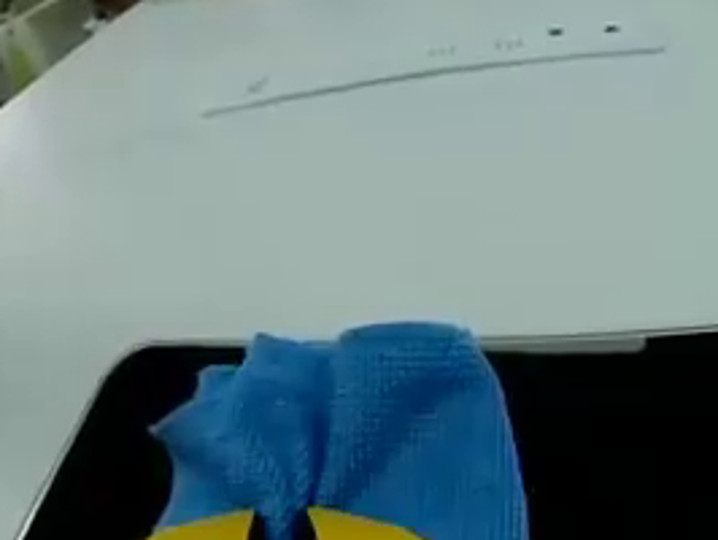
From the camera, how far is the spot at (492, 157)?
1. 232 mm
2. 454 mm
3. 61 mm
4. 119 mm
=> 1.
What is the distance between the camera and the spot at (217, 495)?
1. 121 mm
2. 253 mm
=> 1.
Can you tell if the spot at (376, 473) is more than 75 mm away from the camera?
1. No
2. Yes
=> 2.
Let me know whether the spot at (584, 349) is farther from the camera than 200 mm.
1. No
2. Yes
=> 1.
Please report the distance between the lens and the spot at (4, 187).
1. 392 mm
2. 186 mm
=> 1.
